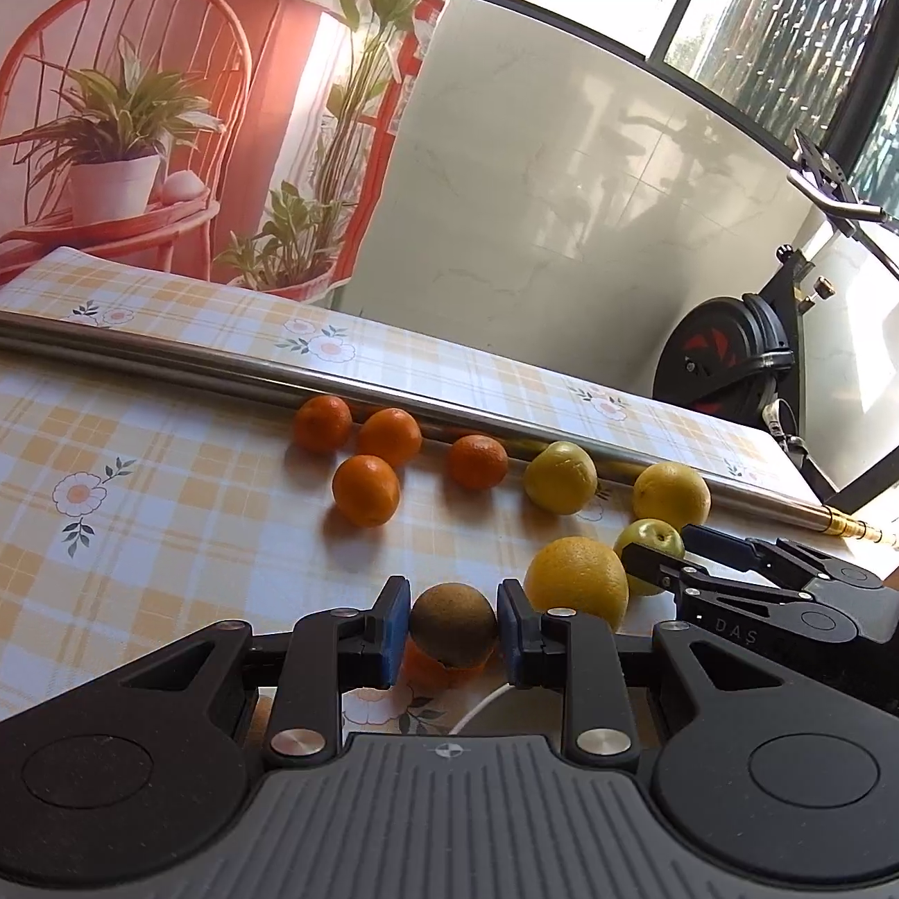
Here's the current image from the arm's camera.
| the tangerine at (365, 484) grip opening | 3.5 cm |
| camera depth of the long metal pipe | 27.9 cm |
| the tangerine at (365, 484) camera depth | 26.1 cm |
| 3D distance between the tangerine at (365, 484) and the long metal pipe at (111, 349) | 19.6 cm |
